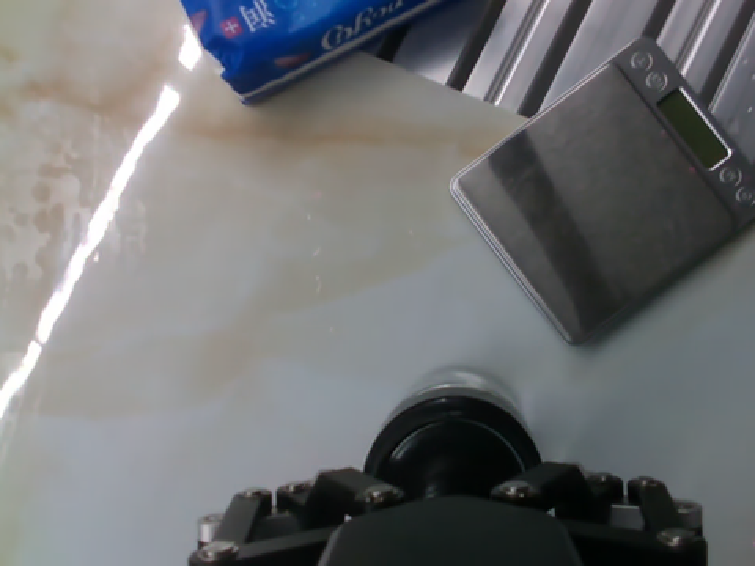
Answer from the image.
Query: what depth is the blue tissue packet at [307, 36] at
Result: 33.4 centimeters.
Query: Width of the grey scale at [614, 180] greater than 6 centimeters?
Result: Yes.
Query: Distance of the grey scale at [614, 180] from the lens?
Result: 35.0 centimeters.
